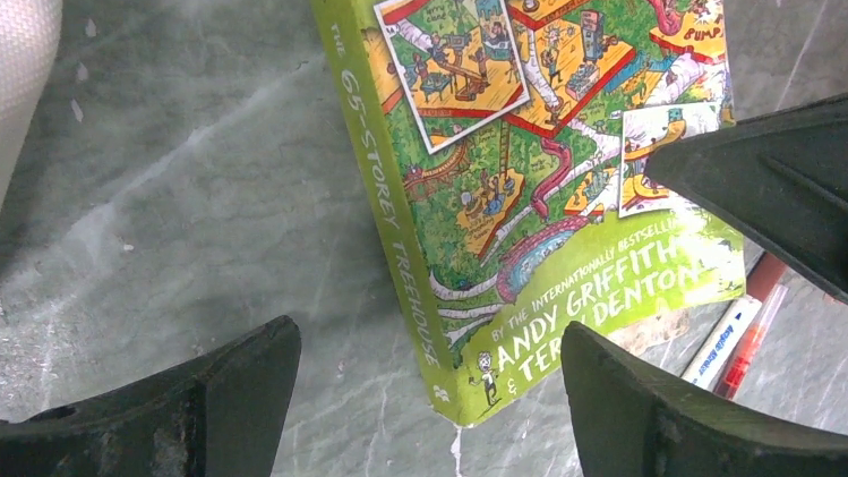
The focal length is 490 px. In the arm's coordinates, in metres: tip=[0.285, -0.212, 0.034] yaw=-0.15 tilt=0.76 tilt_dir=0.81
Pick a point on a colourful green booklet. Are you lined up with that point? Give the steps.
Colourful green booklet: at (517, 95)
Spot straight below the gripper: (419, 322)
Offset right in the image ≈ 0.029 m
Offset up in the image ≈ 0.068 m
Image right, in the arm's axes = (cos(yaw), sin(yaw)) = (cos(-0.15), sin(-0.15)) = (0.989, -0.149)
Image up, in the arm's axes = (-sin(yaw), cos(yaw)) = (0.149, 0.989)
Move = offset right * image right + offset up * image up = 0.029 * (0.989, -0.149) + 0.068 * (0.149, 0.989) = (0.039, 0.063) m
Goal = tip + move = (0.285, -0.212) + (0.039, 0.063) = (0.324, -0.149) m
Distance to move = sqrt(0.039^2 + 0.063^2) = 0.074 m
Lined up (within 0.02 m)? 0.074 >= 0.02, so no
